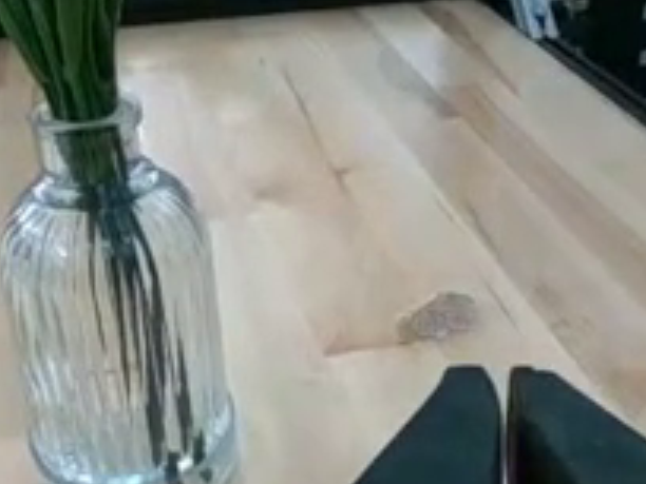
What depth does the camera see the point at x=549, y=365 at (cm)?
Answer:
~38.9 cm
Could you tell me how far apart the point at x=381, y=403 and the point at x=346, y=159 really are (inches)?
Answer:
~7.9 in
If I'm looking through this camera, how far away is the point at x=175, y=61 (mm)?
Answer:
~676 mm
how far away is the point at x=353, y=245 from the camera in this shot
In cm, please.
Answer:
~47.2 cm
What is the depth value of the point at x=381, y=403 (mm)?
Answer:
~374 mm
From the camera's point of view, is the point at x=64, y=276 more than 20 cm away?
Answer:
yes
